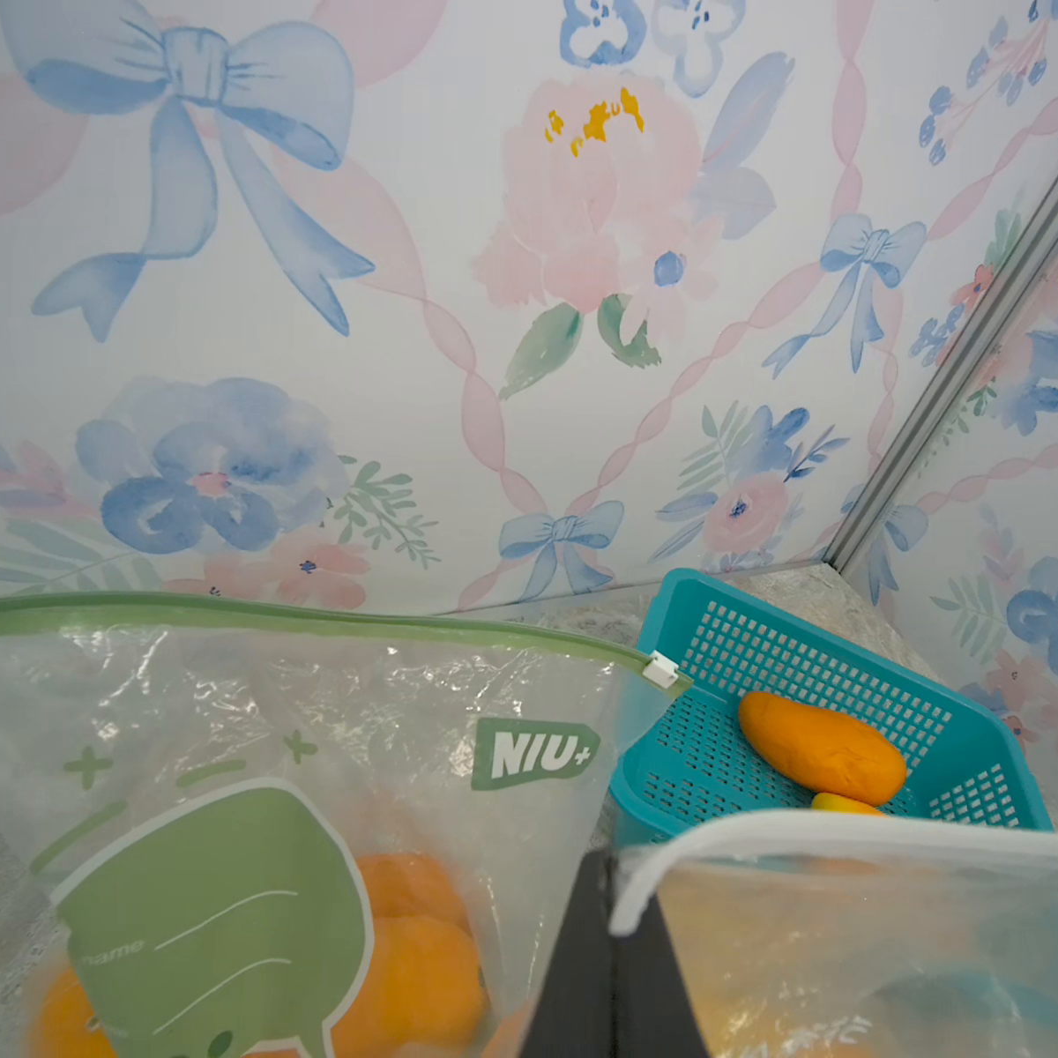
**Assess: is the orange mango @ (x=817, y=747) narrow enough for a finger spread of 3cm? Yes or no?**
No

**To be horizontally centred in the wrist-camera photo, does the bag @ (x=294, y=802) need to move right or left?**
right

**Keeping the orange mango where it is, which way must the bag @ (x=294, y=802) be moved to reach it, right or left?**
right

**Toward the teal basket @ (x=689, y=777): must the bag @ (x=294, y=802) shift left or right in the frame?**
right

